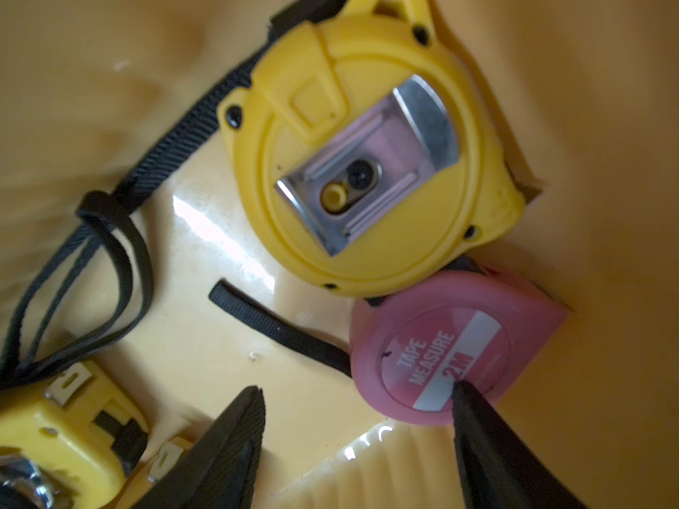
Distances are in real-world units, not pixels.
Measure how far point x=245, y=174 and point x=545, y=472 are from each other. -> About 87 mm
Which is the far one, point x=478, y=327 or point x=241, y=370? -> Point x=241, y=370
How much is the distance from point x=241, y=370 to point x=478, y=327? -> About 92 mm
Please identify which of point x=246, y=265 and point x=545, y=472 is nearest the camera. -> Point x=545, y=472
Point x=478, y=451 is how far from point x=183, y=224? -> About 107 mm
